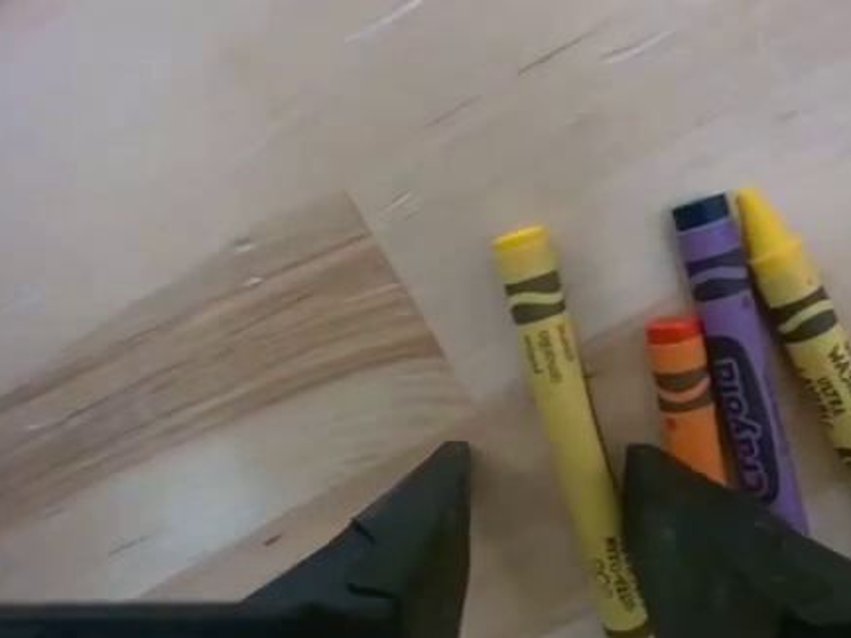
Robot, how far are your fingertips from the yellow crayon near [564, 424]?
Roughly 0.5 inches.
